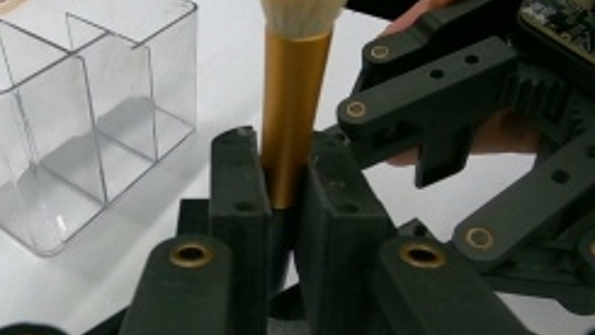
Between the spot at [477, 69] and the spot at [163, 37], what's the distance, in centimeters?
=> 15.9 centimeters
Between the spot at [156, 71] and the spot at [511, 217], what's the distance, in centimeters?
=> 19.3 centimeters
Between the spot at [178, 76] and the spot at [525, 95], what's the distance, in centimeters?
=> 18.2 centimeters
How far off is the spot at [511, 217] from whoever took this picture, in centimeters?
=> 11.4 centimeters
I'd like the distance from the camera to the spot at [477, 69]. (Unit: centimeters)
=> 14.6 centimeters
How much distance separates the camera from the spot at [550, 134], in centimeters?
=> 15.5 centimeters
